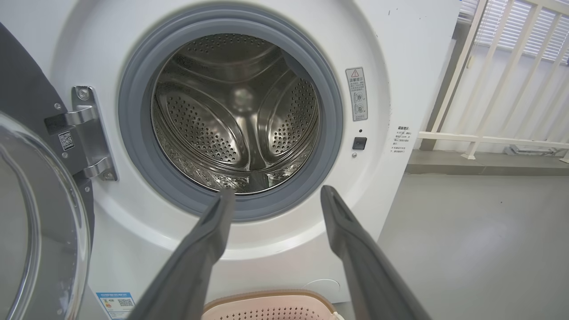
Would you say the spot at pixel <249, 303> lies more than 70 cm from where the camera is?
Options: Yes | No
No
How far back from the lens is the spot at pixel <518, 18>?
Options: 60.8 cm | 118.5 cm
118.5 cm
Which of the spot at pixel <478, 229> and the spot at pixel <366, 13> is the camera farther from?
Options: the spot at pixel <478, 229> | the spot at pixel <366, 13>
the spot at pixel <478, 229>
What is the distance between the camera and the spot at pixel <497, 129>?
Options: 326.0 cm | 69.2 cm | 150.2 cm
150.2 cm
